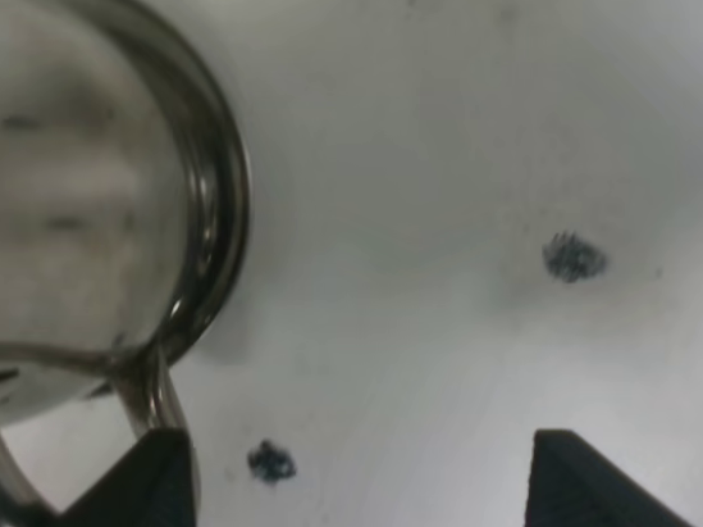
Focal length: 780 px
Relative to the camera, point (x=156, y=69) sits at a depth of 0.17 metres.
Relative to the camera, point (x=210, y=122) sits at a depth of 0.17 metres.
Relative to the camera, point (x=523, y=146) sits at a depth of 0.16 metres.
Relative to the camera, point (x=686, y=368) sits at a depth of 0.16 metres.
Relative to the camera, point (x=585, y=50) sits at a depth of 0.16 metres.
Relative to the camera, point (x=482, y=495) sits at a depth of 0.17 metres.
